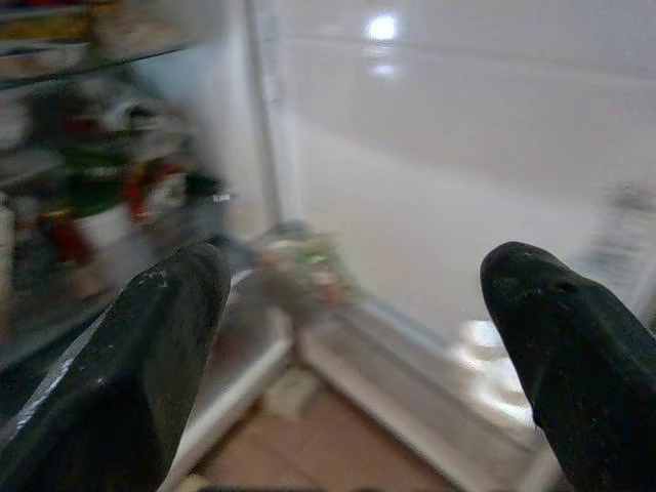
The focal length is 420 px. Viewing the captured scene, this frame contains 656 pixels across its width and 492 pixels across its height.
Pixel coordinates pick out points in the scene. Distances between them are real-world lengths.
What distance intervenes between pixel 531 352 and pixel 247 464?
0.882 m

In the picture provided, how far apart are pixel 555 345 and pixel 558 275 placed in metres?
0.014

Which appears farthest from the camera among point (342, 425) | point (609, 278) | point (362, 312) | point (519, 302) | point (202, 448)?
point (342, 425)

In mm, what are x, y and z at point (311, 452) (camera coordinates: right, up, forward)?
(-41, -420, 844)

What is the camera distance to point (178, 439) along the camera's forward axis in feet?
0.245

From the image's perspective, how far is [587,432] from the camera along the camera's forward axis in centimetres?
6.5

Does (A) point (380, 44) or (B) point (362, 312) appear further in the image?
(B) point (362, 312)

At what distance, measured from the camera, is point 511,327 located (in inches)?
3.46

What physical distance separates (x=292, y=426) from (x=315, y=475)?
10.7cm

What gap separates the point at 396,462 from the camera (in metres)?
0.829

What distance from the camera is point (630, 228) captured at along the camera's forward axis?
32.9cm

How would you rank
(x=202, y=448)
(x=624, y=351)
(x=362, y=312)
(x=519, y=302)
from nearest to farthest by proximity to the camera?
(x=624, y=351), (x=519, y=302), (x=362, y=312), (x=202, y=448)

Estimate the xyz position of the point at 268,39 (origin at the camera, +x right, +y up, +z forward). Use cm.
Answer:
(-8.1, 26.5, 52.9)

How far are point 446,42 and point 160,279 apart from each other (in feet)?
1.260

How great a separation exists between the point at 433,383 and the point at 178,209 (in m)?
0.516

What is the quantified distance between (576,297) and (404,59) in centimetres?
39.6

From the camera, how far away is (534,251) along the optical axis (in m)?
0.091

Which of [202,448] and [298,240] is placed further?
[202,448]

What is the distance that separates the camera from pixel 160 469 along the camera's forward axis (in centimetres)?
6.8

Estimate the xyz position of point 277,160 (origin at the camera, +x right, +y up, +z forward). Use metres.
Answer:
(-0.081, 0.131, 0.630)

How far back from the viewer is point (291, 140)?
0.590 meters

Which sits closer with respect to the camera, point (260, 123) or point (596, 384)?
point (596, 384)

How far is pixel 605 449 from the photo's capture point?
0.203ft
